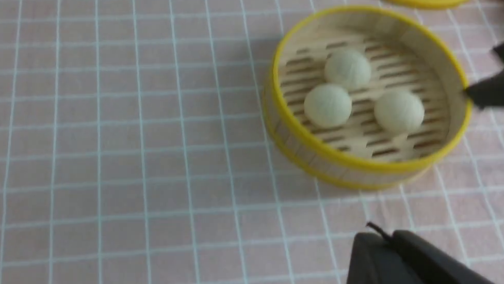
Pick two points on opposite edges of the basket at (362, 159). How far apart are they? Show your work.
True size ≈ 21.7 cm
Edge pixels: (335, 184), (399, 15)
Size in pixels = sqrt((399 - 335)^2 + (184 - 15)^2) = 181 px
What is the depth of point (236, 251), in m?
0.491
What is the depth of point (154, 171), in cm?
52.5
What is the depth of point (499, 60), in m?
0.411
